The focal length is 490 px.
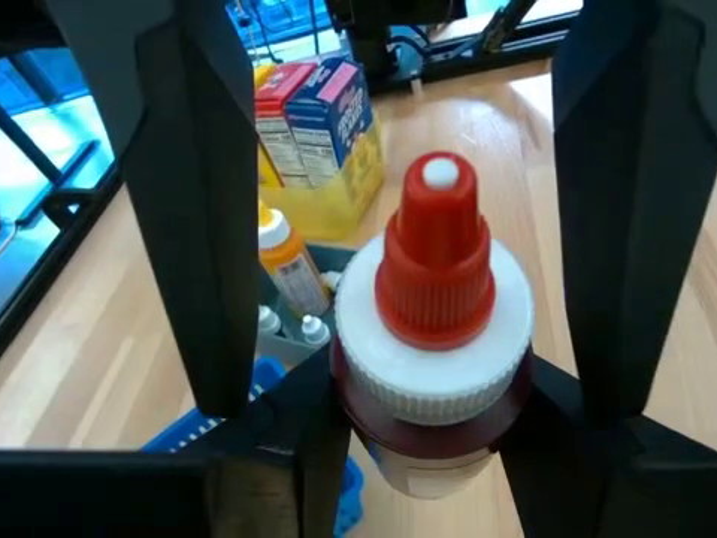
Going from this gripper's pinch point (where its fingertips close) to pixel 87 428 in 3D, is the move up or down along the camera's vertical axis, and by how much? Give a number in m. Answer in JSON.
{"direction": "down", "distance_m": 0.110}

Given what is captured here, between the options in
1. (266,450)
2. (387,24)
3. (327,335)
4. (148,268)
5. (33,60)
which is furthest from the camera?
(33,60)

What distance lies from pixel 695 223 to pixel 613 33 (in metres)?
0.030

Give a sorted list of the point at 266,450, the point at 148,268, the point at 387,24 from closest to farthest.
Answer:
1. the point at 266,450
2. the point at 148,268
3. the point at 387,24

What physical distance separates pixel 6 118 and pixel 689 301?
329.8cm

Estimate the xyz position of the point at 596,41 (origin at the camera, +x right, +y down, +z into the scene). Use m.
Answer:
(0.037, -0.035, 0.073)

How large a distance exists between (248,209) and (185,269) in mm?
19

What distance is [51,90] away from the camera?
3713 millimetres

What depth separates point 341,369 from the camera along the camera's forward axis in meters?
0.082

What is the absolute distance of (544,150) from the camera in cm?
46.7

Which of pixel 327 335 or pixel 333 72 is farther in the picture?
pixel 333 72

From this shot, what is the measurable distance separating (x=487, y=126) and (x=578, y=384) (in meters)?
0.490

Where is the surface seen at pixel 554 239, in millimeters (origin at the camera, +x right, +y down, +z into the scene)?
(159, -23, 386)

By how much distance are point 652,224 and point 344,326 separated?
42 millimetres

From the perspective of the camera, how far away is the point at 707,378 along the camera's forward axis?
0.279 meters

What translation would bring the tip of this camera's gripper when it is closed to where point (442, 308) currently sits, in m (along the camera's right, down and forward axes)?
(-0.003, -0.016, -0.051)

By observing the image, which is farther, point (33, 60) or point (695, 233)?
point (33, 60)

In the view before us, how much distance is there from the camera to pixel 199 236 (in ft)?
0.209

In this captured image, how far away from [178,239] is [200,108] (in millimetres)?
17

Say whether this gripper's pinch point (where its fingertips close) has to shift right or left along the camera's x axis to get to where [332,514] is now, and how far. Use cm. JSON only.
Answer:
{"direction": "left", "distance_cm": 1.8}

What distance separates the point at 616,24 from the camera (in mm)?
67

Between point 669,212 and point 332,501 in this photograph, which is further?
point 332,501

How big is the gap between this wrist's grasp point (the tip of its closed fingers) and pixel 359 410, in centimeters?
3.7

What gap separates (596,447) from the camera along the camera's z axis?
6.0 centimetres

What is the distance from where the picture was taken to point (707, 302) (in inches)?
12.24

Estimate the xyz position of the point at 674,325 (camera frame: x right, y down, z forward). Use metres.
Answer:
(0.207, 0.037, 0.308)

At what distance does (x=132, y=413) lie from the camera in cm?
39.3
